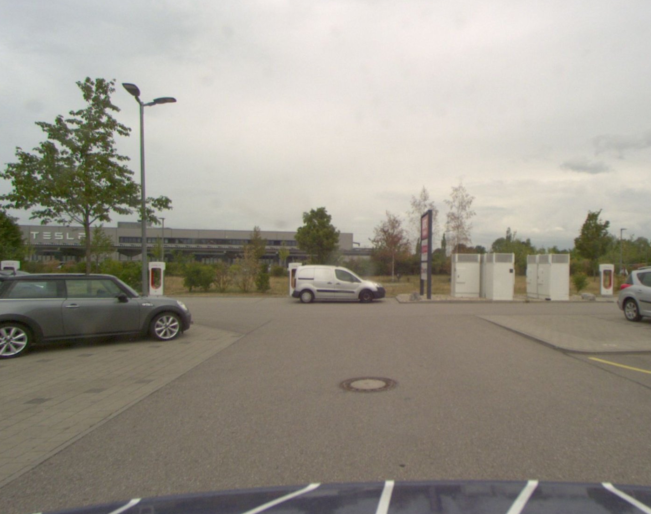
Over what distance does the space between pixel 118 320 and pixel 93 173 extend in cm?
423

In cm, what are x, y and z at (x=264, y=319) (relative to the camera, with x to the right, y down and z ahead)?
(-176, 200, 1384)

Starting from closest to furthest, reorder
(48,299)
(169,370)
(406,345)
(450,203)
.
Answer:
(169,370), (406,345), (48,299), (450,203)

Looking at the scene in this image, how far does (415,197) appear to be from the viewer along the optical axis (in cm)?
4084

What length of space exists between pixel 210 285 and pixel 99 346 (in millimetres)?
16667

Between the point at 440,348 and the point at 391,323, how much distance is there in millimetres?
3605

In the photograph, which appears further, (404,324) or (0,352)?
(404,324)

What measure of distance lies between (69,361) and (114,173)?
17.5 ft

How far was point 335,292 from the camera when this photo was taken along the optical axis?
19.6 m

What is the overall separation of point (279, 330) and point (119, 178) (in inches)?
230

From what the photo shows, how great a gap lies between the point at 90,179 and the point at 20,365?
17.0 feet

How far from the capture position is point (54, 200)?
10.2 metres

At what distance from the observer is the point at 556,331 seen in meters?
9.85

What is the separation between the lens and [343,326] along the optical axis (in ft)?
38.4

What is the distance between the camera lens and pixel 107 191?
11.8m

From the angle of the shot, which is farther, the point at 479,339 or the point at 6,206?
the point at 6,206

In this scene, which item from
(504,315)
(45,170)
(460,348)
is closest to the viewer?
(460,348)

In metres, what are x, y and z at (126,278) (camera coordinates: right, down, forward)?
(-10.50, 1.21, 25.23)

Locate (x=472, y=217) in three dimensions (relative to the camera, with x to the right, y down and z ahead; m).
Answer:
(14.17, -3.75, 38.51)

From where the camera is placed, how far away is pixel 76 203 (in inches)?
424

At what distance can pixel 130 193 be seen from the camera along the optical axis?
11195 millimetres

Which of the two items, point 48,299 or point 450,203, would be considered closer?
point 48,299

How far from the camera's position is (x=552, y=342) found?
813cm
